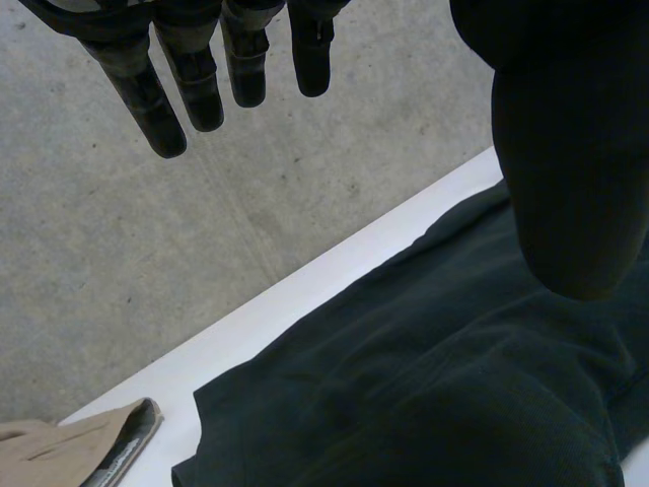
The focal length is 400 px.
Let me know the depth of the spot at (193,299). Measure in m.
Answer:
roughly 0.630 m
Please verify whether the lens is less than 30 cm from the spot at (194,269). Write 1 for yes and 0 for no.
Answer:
0
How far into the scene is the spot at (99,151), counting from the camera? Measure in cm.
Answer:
roughly 56.9 cm
